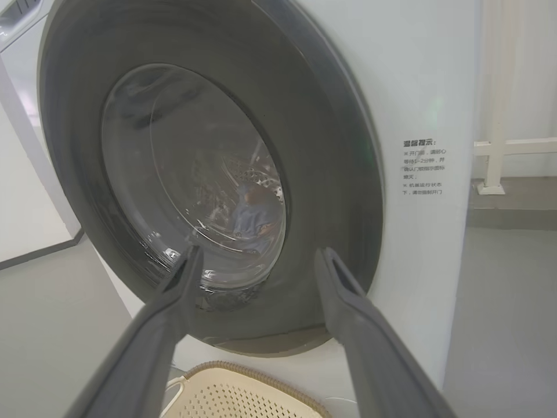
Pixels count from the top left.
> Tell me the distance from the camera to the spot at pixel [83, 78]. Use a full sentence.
Looking through the camera, the spot at pixel [83, 78] is about 12.5 inches away.
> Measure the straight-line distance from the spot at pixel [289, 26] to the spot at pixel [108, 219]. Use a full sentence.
A straight line from the spot at pixel [289, 26] to the spot at pixel [108, 219] would be 15.6 inches long.
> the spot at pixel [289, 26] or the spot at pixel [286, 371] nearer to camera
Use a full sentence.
The spot at pixel [289, 26] and the spot at pixel [286, 371] differ in depth, and the closer of them is the spot at pixel [289, 26].
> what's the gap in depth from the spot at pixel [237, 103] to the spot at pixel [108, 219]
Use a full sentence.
The spot at pixel [108, 219] is more remote from the camera than the spot at pixel [237, 103] by 6.7 inches.
